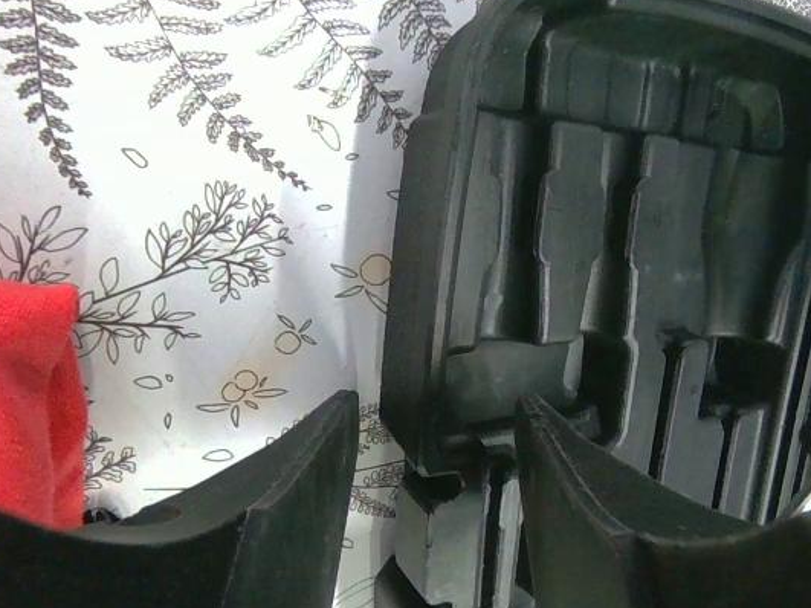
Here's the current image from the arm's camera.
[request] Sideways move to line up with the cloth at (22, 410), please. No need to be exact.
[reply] left by 7 cm
